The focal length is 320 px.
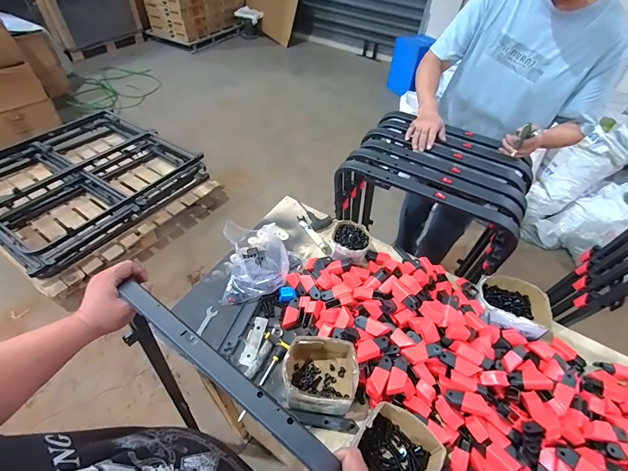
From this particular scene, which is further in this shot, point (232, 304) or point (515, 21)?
point (515, 21)

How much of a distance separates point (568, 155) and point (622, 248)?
183.9 centimetres

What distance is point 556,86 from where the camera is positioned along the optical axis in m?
0.973

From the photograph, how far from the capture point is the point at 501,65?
3.366ft

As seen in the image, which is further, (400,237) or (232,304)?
(400,237)

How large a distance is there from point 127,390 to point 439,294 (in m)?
1.379

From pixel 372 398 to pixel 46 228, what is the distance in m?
2.094

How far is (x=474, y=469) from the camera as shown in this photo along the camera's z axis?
25.43 inches

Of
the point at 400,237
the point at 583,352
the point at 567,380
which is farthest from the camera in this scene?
the point at 400,237

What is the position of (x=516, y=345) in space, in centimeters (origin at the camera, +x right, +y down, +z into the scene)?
(51.8, 28.1, 81.8)

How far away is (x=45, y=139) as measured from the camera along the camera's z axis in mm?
2184

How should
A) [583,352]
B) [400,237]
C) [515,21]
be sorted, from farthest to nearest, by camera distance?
[400,237]
[515,21]
[583,352]

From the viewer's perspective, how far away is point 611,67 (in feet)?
2.970

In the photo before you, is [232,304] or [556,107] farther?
[556,107]

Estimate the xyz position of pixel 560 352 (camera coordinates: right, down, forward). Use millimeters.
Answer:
(650, 308, 841)

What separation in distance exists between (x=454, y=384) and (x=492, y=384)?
3.21 inches

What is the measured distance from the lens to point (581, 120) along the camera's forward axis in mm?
989

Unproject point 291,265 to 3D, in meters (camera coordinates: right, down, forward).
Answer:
(-0.065, 0.088, 0.947)

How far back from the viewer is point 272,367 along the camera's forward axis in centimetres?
75.3

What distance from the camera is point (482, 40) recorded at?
3.381ft

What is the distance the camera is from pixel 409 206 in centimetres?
166.0

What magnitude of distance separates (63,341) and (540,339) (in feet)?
3.457

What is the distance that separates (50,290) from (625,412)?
2182 mm
